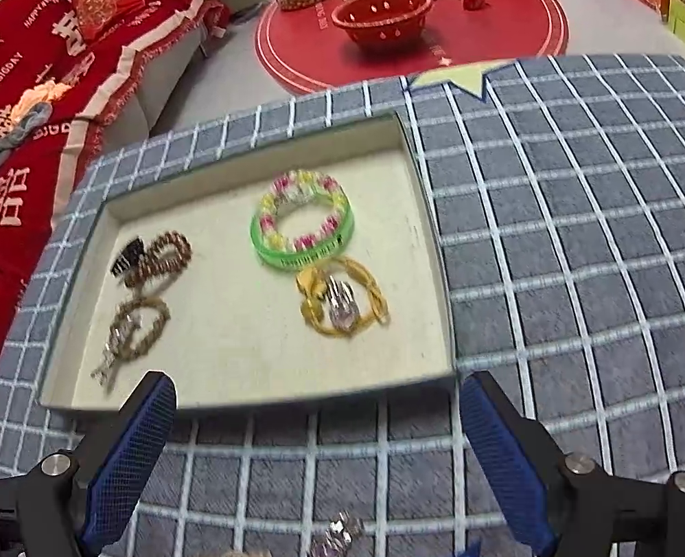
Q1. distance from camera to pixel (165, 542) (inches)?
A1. Around 7.9 in

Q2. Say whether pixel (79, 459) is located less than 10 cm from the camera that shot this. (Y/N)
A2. Y

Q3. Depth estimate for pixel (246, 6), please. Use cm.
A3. Around 202.3 cm

